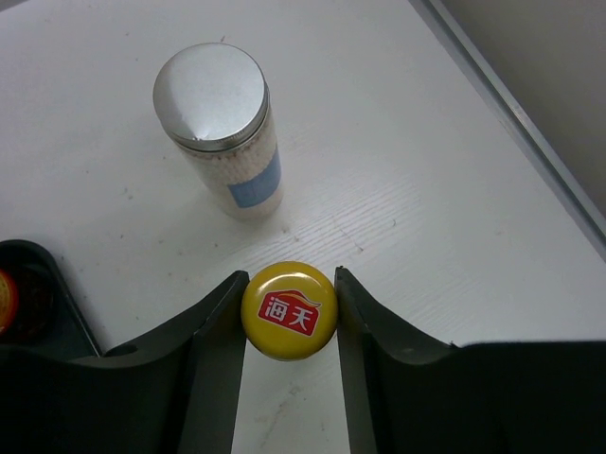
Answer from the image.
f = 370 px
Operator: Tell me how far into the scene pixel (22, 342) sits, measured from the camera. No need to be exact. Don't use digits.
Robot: Twenty-nine centimetres.
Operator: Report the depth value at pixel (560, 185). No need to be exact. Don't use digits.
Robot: Thirty-four centimetres.
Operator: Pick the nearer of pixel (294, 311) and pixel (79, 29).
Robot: Pixel (294, 311).
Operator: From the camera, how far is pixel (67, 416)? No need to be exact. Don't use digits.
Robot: Four centimetres.
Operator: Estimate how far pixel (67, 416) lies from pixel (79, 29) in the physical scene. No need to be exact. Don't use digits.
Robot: Forty-four centimetres.
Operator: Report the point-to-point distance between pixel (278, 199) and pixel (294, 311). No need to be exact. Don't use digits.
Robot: Twenty centimetres.
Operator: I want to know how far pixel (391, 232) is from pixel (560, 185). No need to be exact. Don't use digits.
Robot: Seventeen centimetres.
